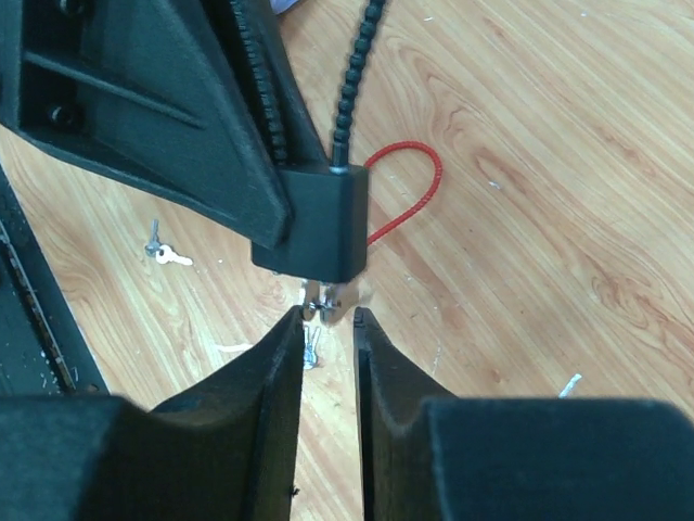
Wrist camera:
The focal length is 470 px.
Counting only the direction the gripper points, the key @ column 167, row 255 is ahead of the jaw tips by 7.1 inches.
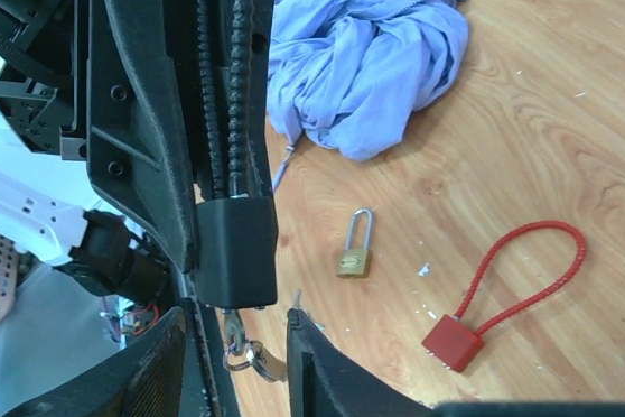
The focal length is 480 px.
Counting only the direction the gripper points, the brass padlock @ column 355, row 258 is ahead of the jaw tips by 8.4 inches.
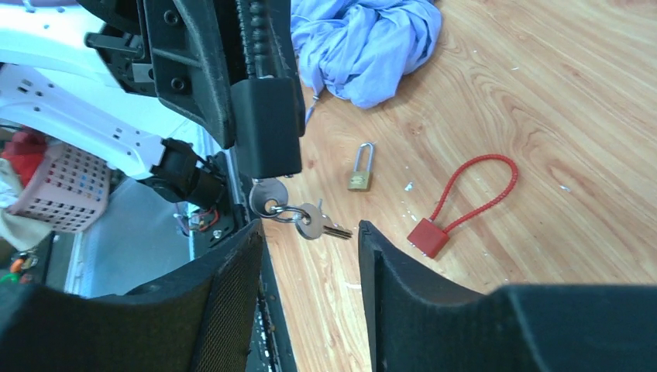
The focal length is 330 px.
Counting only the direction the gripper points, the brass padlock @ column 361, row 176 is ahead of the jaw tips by 8.6 inches.
